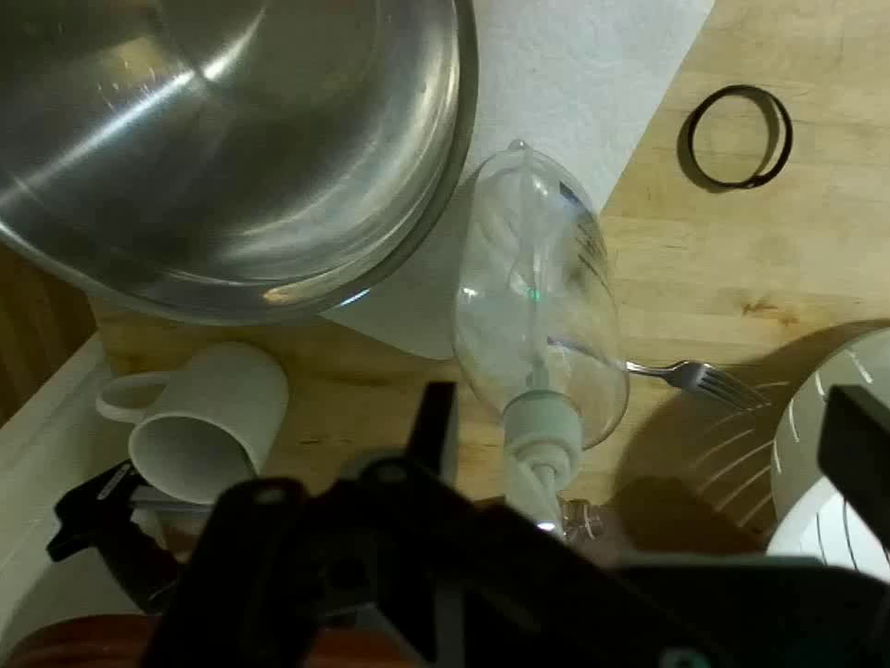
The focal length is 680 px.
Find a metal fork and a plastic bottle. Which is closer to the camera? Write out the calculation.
Metal fork: pixel (694, 377), depth ≈ 51.3 cm
Plastic bottle: pixel (534, 302), depth ≈ 29.5 cm
Compare the depths: 29.5 < 51.3
Answer: plastic bottle
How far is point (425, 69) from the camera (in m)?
0.390
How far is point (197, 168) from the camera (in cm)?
38.0
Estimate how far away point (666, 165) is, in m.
0.425
